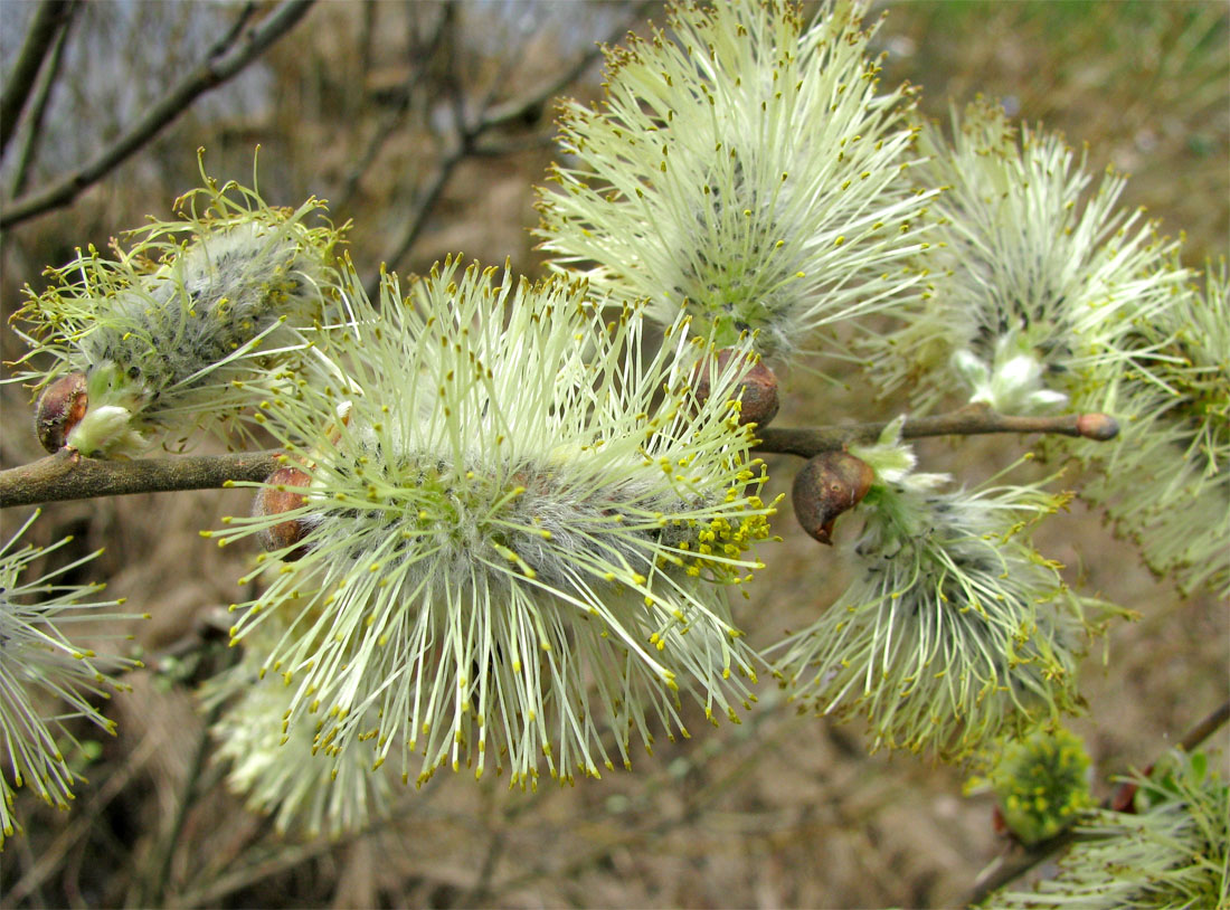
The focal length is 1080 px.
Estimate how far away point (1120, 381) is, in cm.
6.7
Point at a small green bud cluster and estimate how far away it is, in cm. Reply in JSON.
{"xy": [1041, 784], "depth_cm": 7.1}
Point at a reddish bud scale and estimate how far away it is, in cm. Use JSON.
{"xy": [829, 491], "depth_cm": 5.6}
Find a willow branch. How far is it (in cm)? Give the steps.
Pixel: (933, 427)
Edge pixels: (760, 439), (1112, 419)
Span in pixels = √((1112 - 760)² + (439 - 419)²) = 353 px
True span ≈ 2.0 cm
Depth = focal length · true span / span in pixels = 1080 · 2.0 / 353 = 6.1 cm
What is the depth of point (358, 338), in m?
0.050
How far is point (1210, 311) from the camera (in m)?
0.067
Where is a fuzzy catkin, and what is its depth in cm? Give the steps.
Pixel: (507, 531)
Edge pixels: (423, 777), (580, 285)
Span in pixels = √((580 - 423)² + (777 - 285)²) = 516 px
True span ≈ 2.4 cm
Depth = focal length · true span / span in pixels = 1080 · 2.4 / 516 = 5.0 cm
